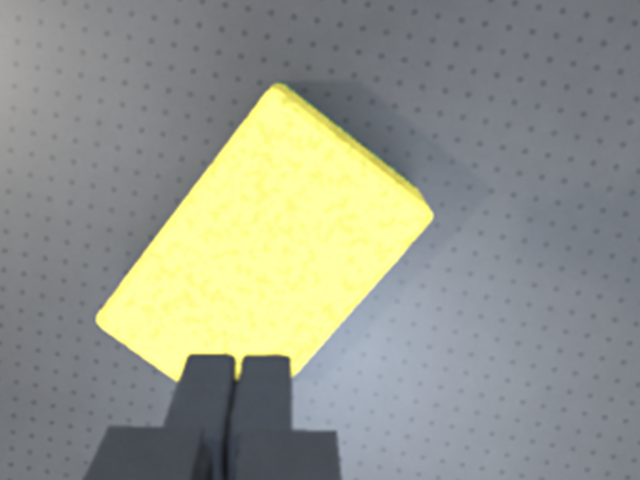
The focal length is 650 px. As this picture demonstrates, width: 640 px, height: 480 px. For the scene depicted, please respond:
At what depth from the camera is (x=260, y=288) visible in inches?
8.27

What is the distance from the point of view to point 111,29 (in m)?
0.219

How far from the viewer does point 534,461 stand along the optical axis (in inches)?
10.71

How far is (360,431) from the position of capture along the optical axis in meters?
0.268

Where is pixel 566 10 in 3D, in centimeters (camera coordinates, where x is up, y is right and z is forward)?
(7.7, 8.2, 21.9)

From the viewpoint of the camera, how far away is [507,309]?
25.2 centimetres

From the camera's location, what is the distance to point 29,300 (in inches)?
9.88

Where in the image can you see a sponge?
(269, 242)

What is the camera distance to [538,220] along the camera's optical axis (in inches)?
9.49

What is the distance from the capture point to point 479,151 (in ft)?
0.765
